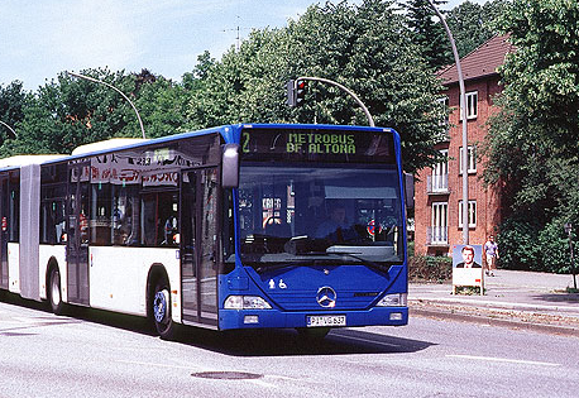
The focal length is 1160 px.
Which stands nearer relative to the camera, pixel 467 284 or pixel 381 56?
pixel 467 284

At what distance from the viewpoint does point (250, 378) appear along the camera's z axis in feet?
40.1

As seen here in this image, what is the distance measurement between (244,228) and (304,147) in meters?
1.34

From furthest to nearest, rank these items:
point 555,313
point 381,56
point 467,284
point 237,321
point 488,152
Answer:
1. point 488,152
2. point 381,56
3. point 467,284
4. point 555,313
5. point 237,321

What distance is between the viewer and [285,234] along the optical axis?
14242 millimetres

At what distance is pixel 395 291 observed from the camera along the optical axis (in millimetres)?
14861

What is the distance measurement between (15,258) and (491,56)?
42515 mm

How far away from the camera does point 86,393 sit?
10780 millimetres

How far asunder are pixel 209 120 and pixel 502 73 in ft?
109

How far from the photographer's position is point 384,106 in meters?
40.4

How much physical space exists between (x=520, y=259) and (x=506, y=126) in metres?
6.09

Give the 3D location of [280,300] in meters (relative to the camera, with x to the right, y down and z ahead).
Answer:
(-0.12, 1.23, 14.25)

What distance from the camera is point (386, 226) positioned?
584 inches

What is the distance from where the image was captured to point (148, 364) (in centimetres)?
1340

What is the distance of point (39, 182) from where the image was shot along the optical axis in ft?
73.1

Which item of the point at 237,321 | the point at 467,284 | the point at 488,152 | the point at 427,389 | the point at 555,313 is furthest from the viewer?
the point at 488,152

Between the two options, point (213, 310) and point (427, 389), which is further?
point (213, 310)

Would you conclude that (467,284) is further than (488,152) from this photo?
No

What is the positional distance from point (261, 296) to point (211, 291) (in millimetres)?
726

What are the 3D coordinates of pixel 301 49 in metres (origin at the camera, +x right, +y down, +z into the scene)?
(0.42, -5.22, 40.79)

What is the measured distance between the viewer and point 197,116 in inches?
2448

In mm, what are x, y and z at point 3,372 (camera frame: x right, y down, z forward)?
(-3082, 1867, 12425)

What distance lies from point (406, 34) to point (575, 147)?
15.8 meters
